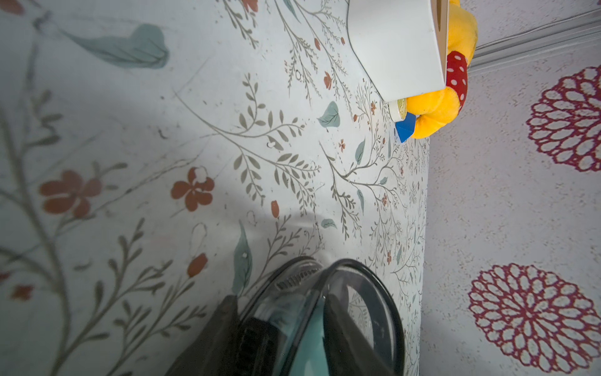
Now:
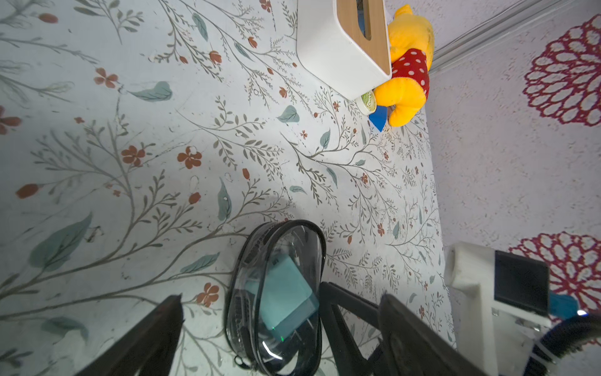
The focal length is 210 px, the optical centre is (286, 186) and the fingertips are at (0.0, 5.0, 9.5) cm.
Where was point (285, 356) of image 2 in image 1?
out of view
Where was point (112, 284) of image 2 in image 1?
out of view
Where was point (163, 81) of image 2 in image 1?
[153, 25]
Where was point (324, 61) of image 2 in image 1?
[380, 45]
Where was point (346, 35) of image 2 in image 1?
[431, 19]
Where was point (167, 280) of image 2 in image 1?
out of view
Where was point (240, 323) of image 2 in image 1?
out of view
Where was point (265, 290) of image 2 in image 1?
out of view
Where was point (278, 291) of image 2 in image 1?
out of view
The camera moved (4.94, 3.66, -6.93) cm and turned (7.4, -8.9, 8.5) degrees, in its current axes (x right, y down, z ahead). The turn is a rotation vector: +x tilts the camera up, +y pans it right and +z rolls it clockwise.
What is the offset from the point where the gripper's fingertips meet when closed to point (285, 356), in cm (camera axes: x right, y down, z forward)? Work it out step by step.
Match in image 1: out of view, so can't triangulate
Depth ≈ 14.4 cm
Right of the camera ≈ 0.0 cm
Down from the camera ≈ 10.9 cm
Offset = (right, down, depth) - fingertips = (0.0, 10.9, 14.4) - (0.0, 5.0, 9.5) = (0.0, 5.9, 4.9) cm
Between the fingers? no
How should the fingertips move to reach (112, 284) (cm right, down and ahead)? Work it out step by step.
Match in image 1: out of view, so can't triangulate
Depth ≈ 11.8 cm
Right of the camera ≈ -9.8 cm
Down from the camera ≈ 5.2 cm
Offset = (right, down, depth) - fingertips = (-9.8, 5.2, 11.8) - (0.0, 5.0, 9.5) = (-9.8, 0.2, 2.3) cm
Between the fingers? no
